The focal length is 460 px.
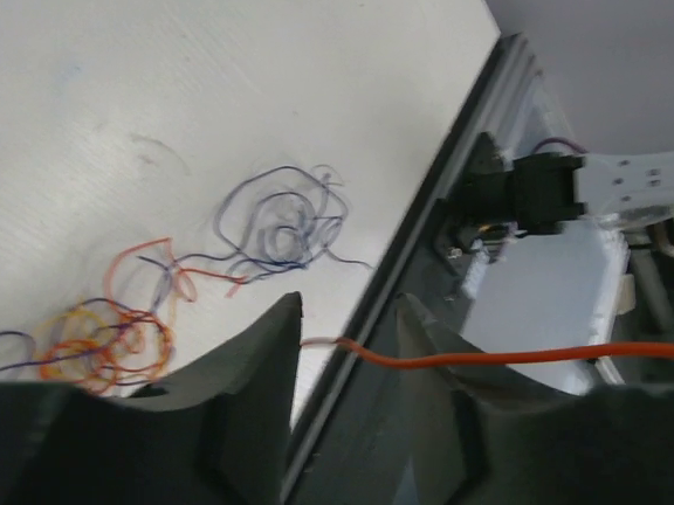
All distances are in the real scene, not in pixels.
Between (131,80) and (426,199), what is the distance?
332 mm

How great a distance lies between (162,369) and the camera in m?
0.329

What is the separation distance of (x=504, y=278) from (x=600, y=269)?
0.390 meters

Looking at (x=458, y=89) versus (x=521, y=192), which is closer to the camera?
(x=521, y=192)

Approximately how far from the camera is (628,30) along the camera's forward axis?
0.617m

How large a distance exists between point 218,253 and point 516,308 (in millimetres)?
477

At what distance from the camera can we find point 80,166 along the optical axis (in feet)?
0.971

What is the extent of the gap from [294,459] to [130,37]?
358 mm

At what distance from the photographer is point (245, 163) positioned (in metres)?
0.375

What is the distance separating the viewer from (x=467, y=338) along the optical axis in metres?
0.578

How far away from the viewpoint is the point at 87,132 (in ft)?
0.981

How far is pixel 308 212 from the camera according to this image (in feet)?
1.368

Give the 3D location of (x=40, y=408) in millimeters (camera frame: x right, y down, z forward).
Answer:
(-21, 11, 34)

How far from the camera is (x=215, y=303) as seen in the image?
35.7cm

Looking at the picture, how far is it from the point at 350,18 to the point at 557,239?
518 mm

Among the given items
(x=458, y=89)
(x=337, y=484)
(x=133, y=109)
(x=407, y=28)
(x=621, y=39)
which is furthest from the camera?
(x=621, y=39)

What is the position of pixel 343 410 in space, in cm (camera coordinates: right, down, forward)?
(0.6, 15.1, 43.8)

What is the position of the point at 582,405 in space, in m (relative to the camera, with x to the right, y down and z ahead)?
(0.019, 0.012, 0.035)

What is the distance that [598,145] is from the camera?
30.87 inches

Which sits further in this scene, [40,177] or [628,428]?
[40,177]

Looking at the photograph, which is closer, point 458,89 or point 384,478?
point 384,478

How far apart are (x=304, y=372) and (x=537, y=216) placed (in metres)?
0.287

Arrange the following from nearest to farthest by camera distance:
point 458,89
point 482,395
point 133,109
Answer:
point 482,395
point 133,109
point 458,89
